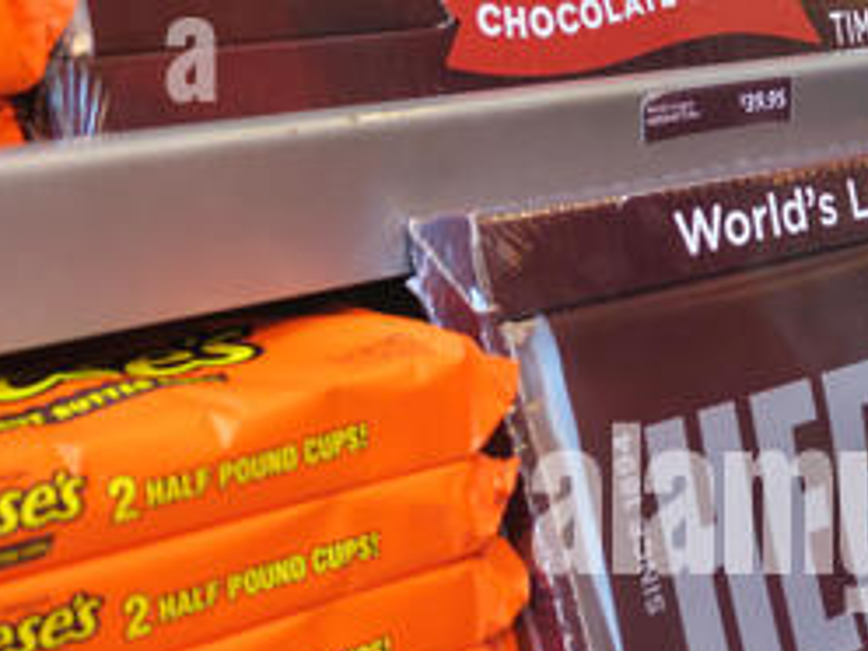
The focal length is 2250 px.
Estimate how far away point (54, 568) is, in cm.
82.7
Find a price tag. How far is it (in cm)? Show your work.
Location: (715, 110)
Edges: (645, 120), (789, 96)
Size in the image = sqrt((789 - 645)^2 + (120 - 96)^2) = 146 px
Actual size: about 6.5 cm
Distance from the camera = focal length * actual size / size in the image = 2250 * 6.5 / 146 = 100.2 cm
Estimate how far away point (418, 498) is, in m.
0.916
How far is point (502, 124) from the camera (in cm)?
93.5
